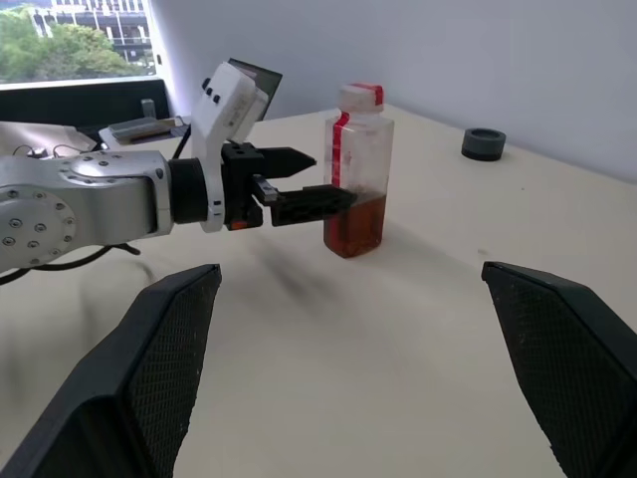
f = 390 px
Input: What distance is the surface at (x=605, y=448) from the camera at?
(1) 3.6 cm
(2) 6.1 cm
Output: 2
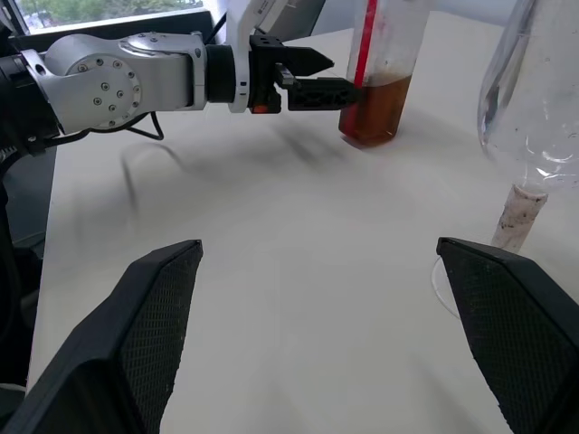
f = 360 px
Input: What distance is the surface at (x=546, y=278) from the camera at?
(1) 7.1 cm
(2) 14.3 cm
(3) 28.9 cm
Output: 1
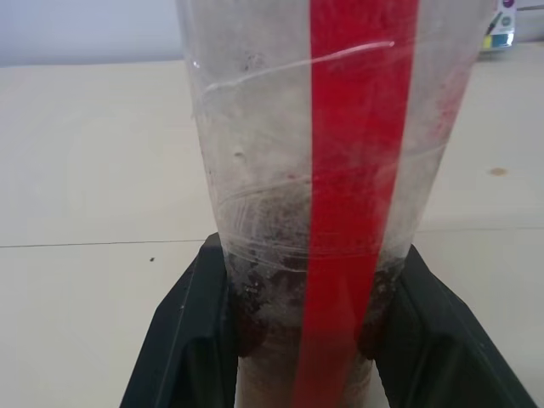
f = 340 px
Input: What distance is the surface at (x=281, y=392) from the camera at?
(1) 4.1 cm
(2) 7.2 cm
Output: 2
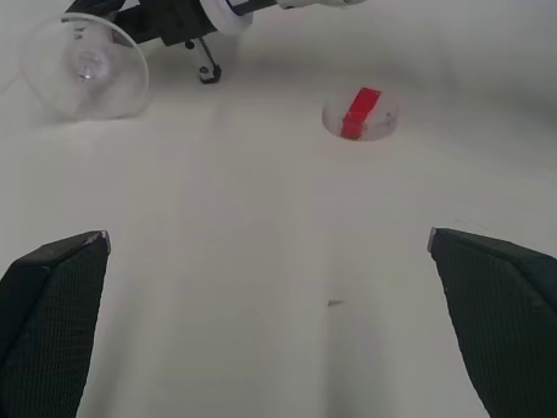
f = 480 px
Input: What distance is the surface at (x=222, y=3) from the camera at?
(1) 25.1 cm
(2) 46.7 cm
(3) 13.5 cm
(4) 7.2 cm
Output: 1
